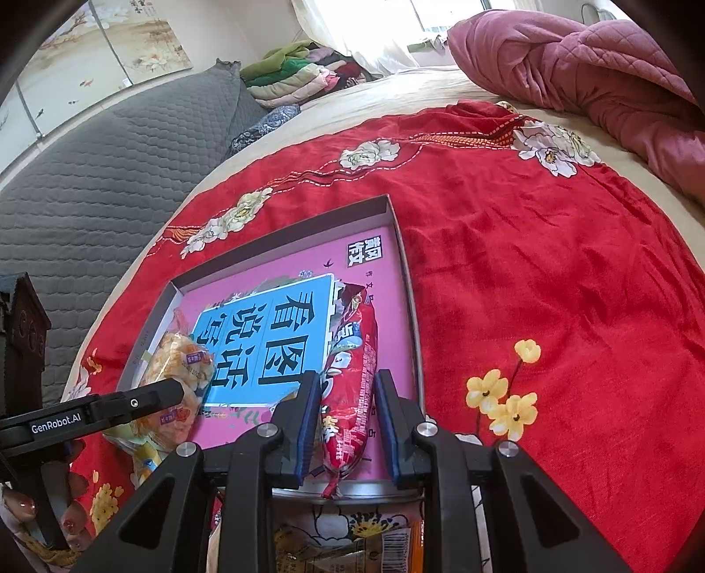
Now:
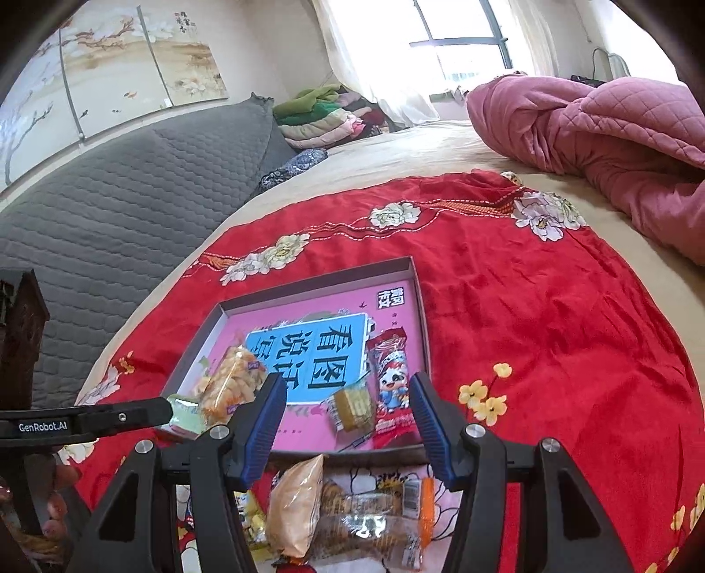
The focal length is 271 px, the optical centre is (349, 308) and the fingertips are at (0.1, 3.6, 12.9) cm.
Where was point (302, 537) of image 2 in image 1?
out of view
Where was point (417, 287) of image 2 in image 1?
[398, 234]
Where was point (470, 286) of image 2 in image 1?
[471, 229]
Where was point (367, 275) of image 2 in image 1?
[334, 224]
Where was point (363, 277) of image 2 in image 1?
[329, 228]
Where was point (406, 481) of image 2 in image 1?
[389, 527]
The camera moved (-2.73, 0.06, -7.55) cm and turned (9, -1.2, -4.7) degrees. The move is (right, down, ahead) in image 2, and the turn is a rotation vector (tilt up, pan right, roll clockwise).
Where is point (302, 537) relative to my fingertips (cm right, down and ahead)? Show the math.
Same point in image 1: out of view, so can't triangulate
Depth ≈ 10.9 cm
Right of the camera ≈ -2.6 cm
Down from the camera ≈ 12.8 cm
Offset = (right, down, depth) - fingertips = (-2.6, 12.8, 10.9) - (0.1, 3.6, 12.9) = (-2.7, 9.2, -2.0) cm
Between the fingers? no
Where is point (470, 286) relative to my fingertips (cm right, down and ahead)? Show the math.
Same point in image 1: (471, 229)
Lens distortion: too large to triangulate
Depth ≈ 26.1 cm
Right of the camera ≈ 12.5 cm
Down from the camera ≈ -2.3 cm
Offset = (right, down, depth) - fingertips = (12.5, -2.3, 26.1) - (0.1, 3.6, 12.9) = (12.4, -5.9, 13.2) cm
Between the fingers? no
